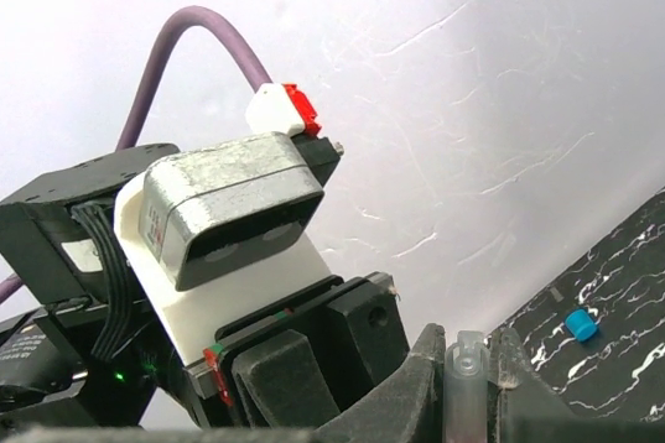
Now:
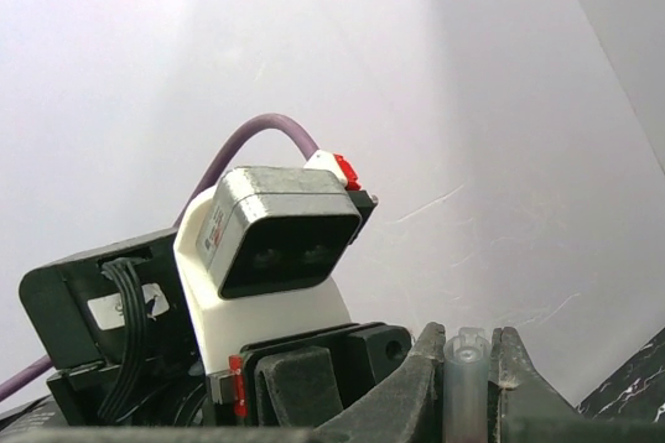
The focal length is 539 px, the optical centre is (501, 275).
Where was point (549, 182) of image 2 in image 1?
[563, 0]
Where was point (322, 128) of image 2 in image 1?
out of view
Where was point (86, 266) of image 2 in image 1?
moved
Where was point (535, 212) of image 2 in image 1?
[547, 38]
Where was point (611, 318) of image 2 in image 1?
[627, 159]
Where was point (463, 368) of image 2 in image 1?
moved
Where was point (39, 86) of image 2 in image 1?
out of view
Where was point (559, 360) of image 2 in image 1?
[570, 205]
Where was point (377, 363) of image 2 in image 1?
moved
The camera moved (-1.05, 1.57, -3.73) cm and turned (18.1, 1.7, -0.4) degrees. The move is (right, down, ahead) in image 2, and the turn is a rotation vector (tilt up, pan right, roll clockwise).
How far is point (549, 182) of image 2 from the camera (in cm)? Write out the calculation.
In image 1: (563, 0)
Lens distortion: small
Corrected for the turn = (563, 0) rotated by (-18.1, -1.7, 0.4) degrees = (543, 191)
Parallax in y = 191 − 182 = 9 px, too small to triangulate
Depth by eye ≈ 70.8 cm
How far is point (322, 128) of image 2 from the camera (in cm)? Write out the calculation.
In image 1: out of view, so can't triangulate
Depth by eye ≈ 59.5 cm
